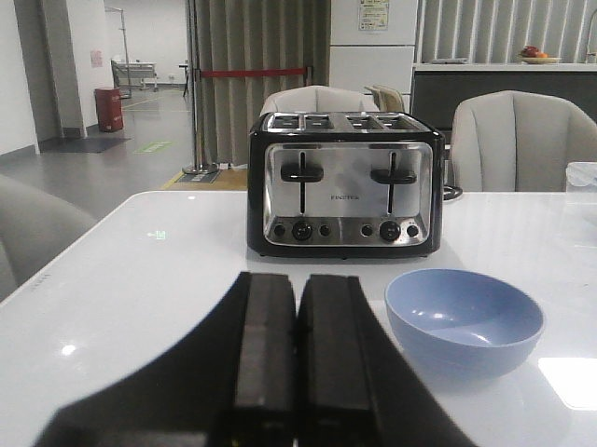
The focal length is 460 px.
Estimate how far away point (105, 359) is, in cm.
42.9
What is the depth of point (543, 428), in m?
0.347
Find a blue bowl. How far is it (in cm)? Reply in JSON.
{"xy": [464, 319], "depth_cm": 46.2}
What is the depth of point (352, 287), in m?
0.108
